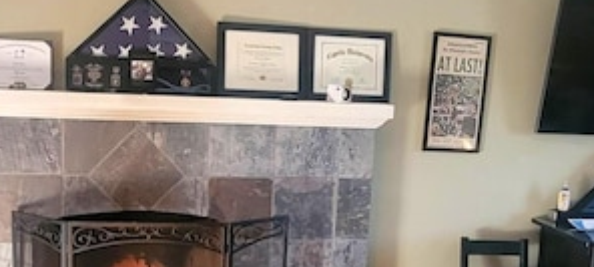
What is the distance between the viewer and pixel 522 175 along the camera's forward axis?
3.11 meters

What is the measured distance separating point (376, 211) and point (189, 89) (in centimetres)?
100

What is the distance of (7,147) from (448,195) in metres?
1.89

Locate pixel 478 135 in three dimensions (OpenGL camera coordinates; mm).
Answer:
(830, -11, -3045)

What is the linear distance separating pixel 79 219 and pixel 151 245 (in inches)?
13.5

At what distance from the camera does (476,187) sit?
3075 millimetres

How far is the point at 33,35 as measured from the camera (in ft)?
8.66

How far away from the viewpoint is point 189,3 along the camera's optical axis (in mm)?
2744

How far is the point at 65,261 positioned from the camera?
243 cm

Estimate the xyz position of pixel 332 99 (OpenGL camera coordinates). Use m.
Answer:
(0.14, 0.14, -2.73)

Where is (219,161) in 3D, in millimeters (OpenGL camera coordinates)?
(-313, -115, -2696)

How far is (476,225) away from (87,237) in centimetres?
174

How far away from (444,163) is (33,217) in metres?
1.76

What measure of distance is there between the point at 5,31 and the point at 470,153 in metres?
2.04

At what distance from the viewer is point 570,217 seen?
301cm

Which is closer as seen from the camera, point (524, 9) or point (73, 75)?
point (73, 75)

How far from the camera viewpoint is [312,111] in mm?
2693

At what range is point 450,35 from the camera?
9.64 ft

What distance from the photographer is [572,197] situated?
3.17m
